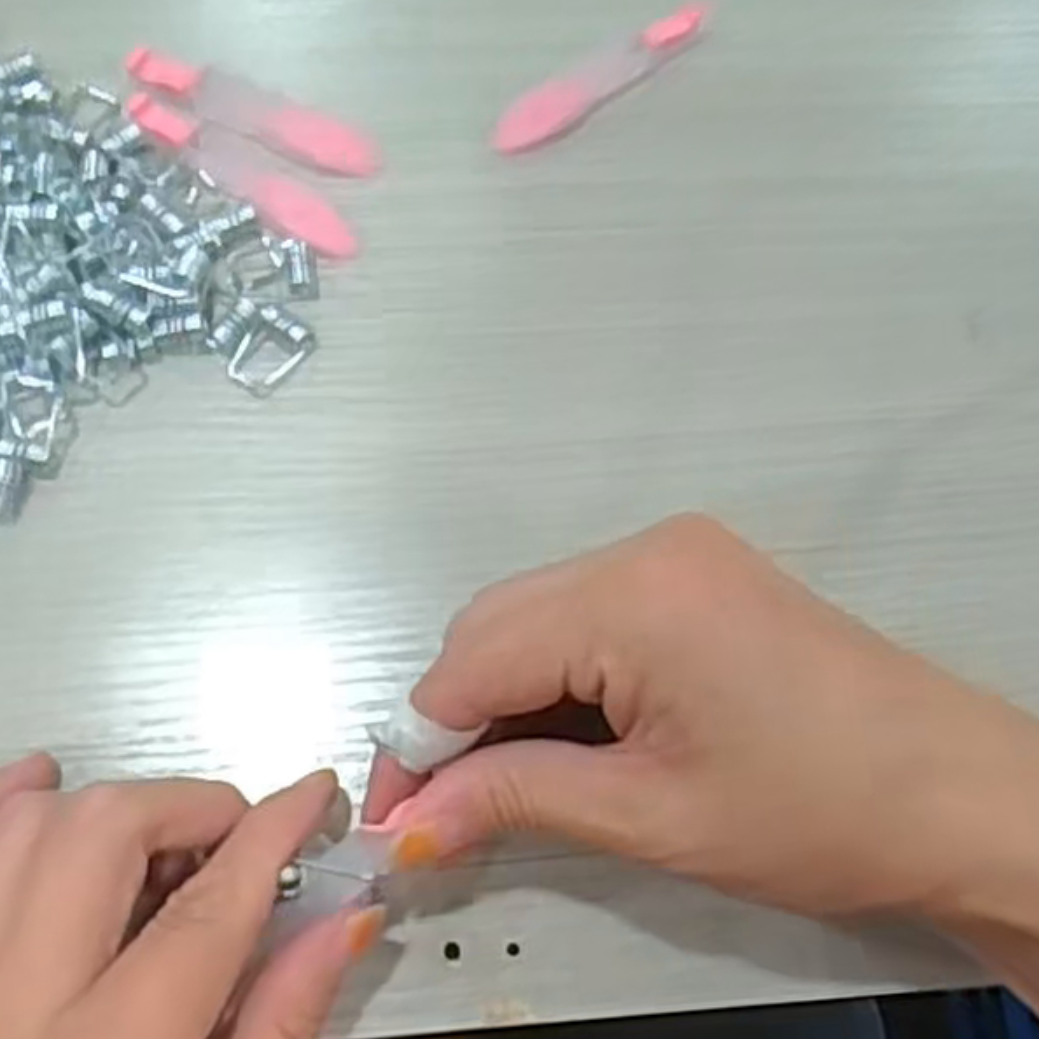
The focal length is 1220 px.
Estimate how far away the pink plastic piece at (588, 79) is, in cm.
36.0
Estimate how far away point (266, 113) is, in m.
0.345
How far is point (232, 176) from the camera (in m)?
0.337
